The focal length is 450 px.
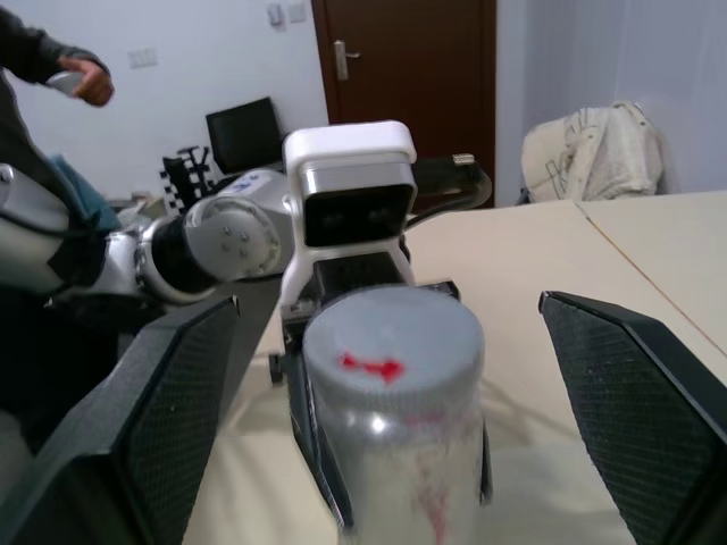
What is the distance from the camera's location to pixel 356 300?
122 mm

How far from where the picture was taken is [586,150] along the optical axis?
114.7 centimetres

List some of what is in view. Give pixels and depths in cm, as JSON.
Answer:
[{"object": "person", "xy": [46, 67], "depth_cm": 85.7}]

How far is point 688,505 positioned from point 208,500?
299 mm

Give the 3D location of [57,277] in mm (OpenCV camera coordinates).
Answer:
(-197, 4, 293)

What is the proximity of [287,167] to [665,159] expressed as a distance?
1193 millimetres

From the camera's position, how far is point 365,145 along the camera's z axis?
0.490ft

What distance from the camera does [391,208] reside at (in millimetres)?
164

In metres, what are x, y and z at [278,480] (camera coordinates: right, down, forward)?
(-0.052, 0.141, 0.300)

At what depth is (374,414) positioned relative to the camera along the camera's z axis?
0.304ft

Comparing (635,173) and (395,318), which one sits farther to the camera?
(635,173)

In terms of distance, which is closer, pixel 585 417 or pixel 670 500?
pixel 670 500

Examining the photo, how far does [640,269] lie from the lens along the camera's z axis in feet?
1.581

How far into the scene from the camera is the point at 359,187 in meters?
0.148

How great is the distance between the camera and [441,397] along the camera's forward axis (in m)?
0.091

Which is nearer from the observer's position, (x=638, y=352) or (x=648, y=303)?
(x=638, y=352)

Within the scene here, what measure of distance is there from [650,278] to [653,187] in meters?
0.702

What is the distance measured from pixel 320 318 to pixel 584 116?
133.9cm
